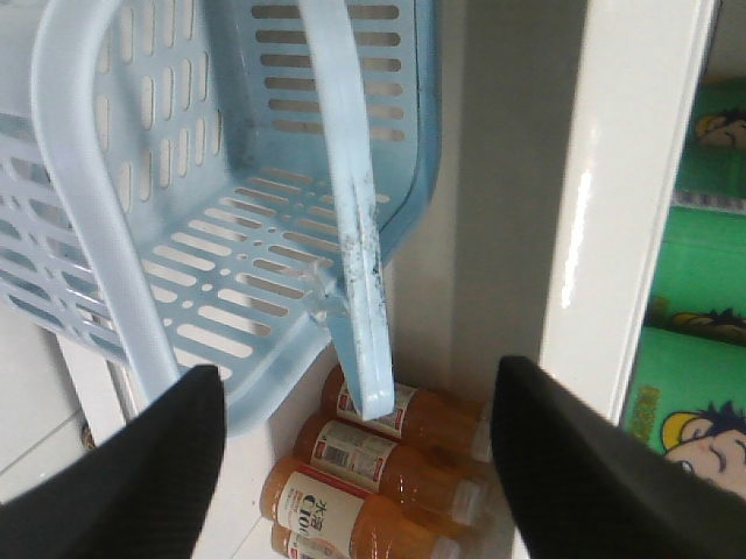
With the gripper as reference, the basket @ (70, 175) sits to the left.
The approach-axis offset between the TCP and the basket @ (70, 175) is 0.070 m.
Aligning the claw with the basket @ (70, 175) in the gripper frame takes 0.085 m to the left and 0.031 m up.
